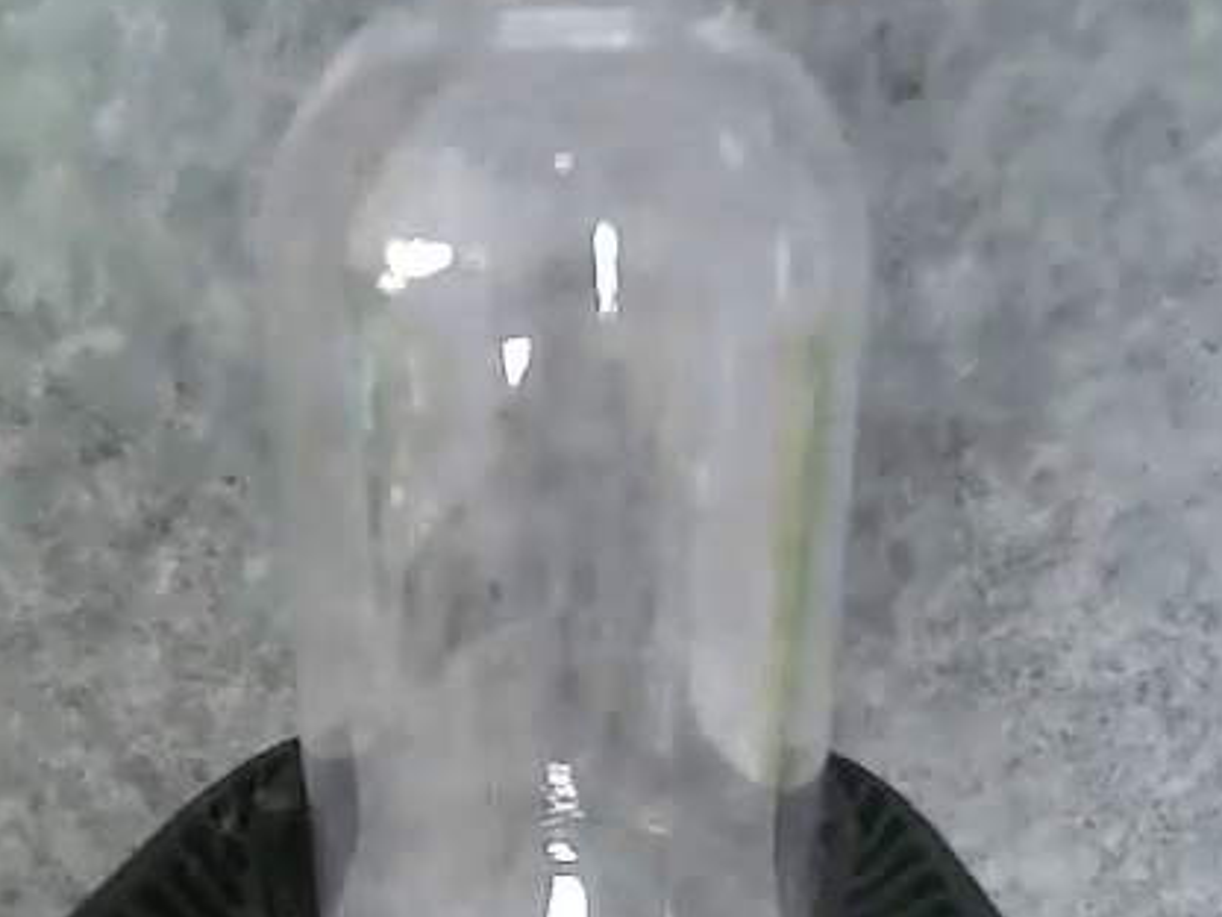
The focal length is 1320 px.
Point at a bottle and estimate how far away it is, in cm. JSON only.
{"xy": [562, 233], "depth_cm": 11.8}
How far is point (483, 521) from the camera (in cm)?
12.5
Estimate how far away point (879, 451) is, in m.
0.141
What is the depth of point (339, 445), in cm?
12.6
